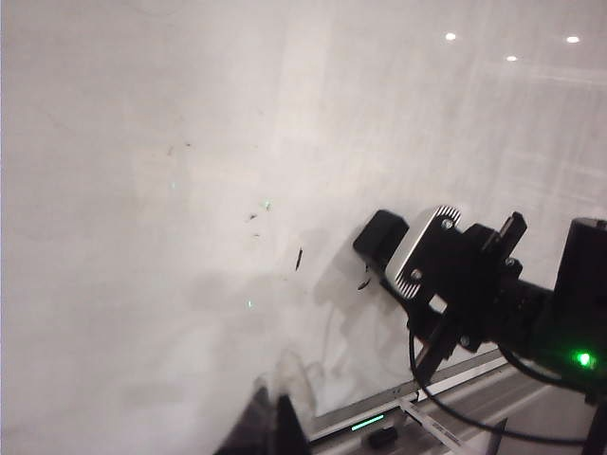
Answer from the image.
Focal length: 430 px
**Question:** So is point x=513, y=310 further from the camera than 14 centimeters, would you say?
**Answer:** Yes

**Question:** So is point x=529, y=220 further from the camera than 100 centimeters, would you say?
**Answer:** No

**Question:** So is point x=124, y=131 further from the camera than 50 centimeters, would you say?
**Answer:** No

